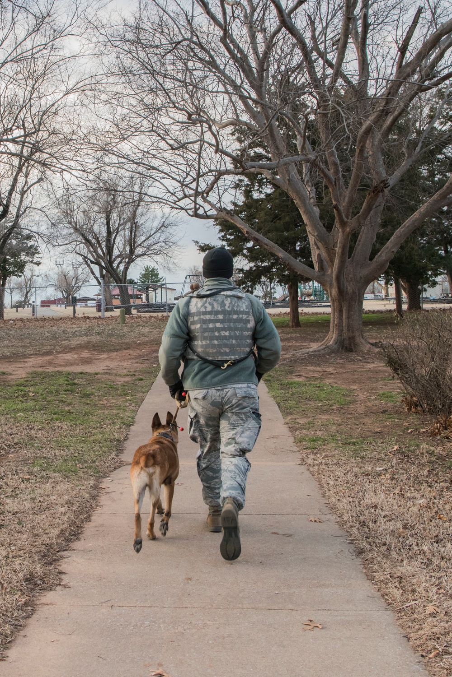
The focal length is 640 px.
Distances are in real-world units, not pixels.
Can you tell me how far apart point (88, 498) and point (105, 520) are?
1.62 ft

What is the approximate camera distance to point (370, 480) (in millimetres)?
5738

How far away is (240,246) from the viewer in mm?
26406

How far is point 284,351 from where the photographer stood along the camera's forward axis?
17719mm

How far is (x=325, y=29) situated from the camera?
1198cm

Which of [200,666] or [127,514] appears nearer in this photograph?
[200,666]

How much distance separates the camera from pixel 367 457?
6.57 m

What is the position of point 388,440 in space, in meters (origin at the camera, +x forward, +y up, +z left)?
(7.30, -1.17, -1.85)

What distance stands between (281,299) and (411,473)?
53.3 m

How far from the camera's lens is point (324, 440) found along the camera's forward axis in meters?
7.42

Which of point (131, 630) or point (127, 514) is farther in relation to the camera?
point (127, 514)

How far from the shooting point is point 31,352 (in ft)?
60.4

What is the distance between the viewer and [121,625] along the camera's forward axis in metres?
3.20

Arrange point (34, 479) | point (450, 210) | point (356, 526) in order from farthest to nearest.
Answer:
point (450, 210), point (34, 479), point (356, 526)

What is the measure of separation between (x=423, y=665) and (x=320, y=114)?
40.6ft

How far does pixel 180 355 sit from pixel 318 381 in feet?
27.7

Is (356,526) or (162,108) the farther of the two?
(162,108)

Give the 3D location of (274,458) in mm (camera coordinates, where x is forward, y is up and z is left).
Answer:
(6832, -1285, -520)

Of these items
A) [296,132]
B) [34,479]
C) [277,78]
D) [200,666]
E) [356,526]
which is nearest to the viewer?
[200,666]

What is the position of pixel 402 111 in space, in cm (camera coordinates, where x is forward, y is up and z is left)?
(1345, 478, -372)

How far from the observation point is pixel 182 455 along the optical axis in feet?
22.9

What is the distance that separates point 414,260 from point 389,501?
22.9 m

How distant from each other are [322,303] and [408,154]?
1574 inches
